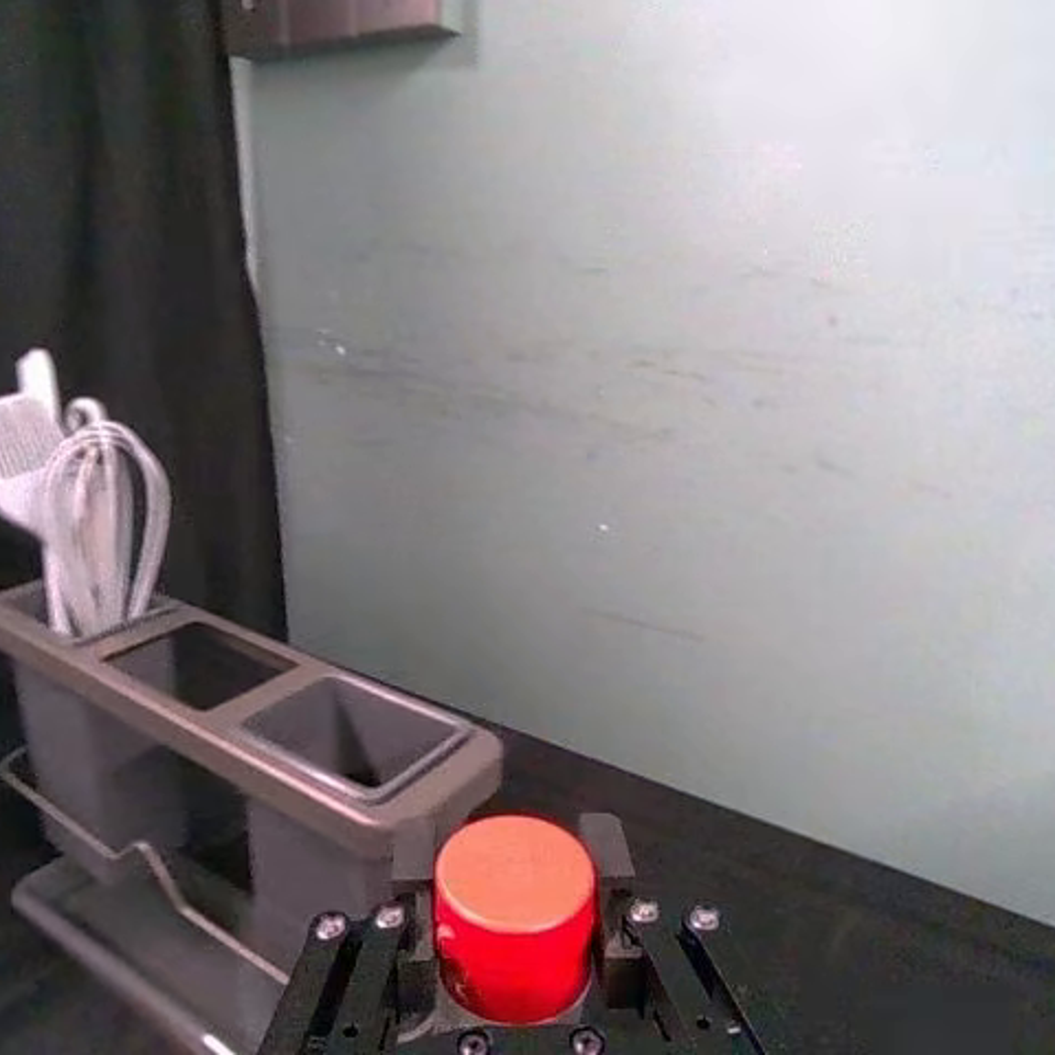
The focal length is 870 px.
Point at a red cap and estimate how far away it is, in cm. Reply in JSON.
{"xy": [517, 880], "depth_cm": 13.5}
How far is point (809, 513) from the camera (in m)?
0.722
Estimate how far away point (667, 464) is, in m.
0.778
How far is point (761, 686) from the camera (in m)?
0.792
